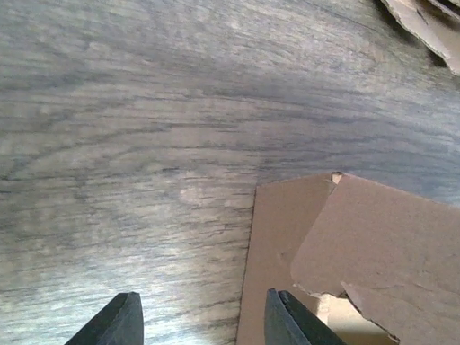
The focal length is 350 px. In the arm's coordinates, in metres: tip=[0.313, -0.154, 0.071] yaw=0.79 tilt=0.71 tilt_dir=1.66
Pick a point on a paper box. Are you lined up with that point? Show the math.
Paper box: at (343, 235)
Spot straight below the gripper: (132, 277)
Gap right in the image ≈ 0.058 m
Gap up in the image ≈ 0.018 m
Image right, in the arm's axes = (cos(yaw), sin(yaw)) = (cos(0.79), sin(0.79)) = (0.704, 0.710)
Image up, in the arm's axes = (-sin(yaw), cos(yaw)) = (-0.710, 0.704)
Move = gap right · image right + gap up · image up = 0.058 · (0.704, 0.710) + 0.018 · (-0.710, 0.704) = (0.028, 0.054) m
Goal = tip + move = (0.313, -0.154) + (0.028, 0.054) = (0.341, -0.100) m
Length of the move = √(0.028² + 0.054²) = 0.061 m
Lined up (within 0.02 m)? 0.061 ≥ 0.02, so no
